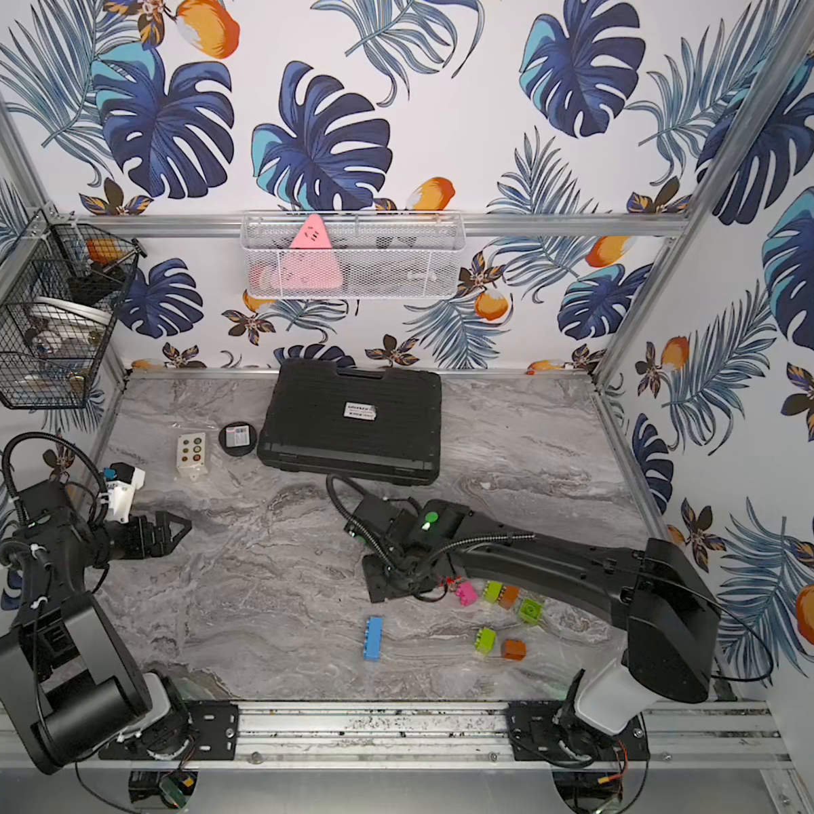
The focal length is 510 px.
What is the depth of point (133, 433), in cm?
114.3
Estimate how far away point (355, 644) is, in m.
0.845
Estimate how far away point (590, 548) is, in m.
0.498
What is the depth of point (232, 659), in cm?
83.1
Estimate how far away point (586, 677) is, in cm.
66.3
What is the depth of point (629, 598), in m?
0.446
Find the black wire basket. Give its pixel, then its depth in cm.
(40, 340), 84.7 cm
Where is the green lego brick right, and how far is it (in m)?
(531, 610), 0.865 m
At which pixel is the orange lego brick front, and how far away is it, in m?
(512, 649), 0.837 m
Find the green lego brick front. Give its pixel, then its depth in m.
(485, 640), 0.826 m
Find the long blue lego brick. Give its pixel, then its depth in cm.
(373, 633), 82.8 cm
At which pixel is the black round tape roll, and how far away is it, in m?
(237, 439), 1.090 m
